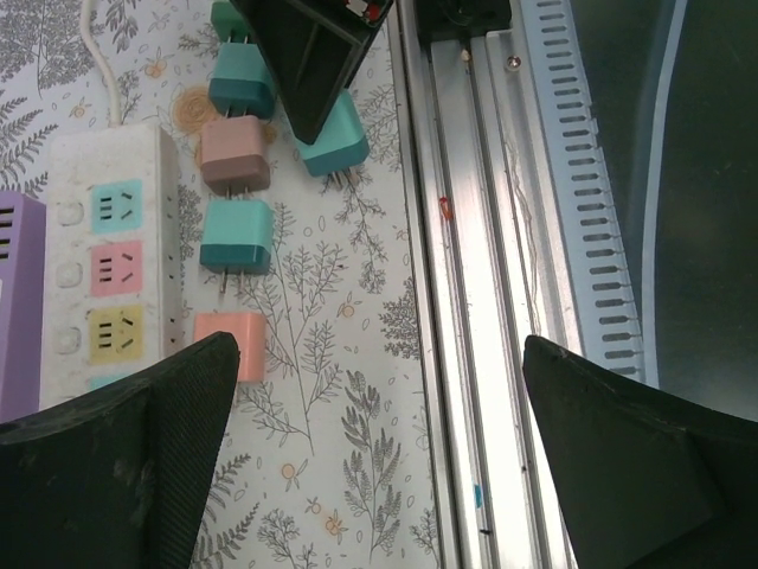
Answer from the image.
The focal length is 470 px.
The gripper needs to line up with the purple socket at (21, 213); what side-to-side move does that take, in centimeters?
23.7 cm to the left.
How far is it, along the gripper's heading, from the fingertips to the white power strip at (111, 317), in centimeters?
8.5 cm.
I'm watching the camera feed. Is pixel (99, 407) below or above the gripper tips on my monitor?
Below.
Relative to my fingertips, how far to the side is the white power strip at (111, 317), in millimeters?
165 mm to the left.
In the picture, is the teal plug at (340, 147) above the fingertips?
Yes.
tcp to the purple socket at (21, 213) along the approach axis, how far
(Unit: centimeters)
14.7 cm.
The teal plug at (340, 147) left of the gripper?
Yes.
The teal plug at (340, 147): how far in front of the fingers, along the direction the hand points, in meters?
0.176 m.
